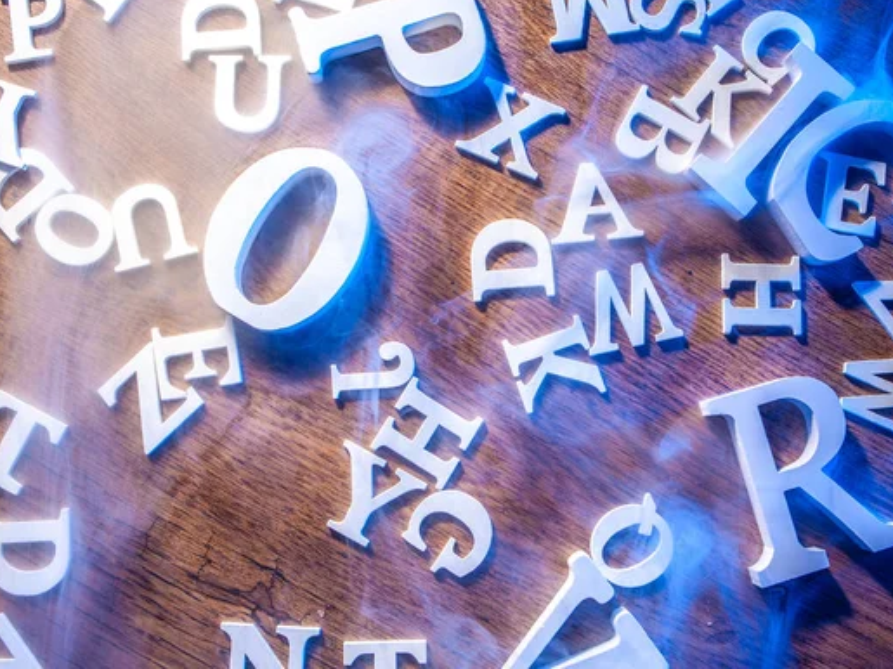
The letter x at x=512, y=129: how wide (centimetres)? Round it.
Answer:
4
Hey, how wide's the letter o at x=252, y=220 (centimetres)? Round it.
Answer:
7
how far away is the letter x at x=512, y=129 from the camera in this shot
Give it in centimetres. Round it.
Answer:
59
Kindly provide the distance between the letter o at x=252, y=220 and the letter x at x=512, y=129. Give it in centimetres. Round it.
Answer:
14
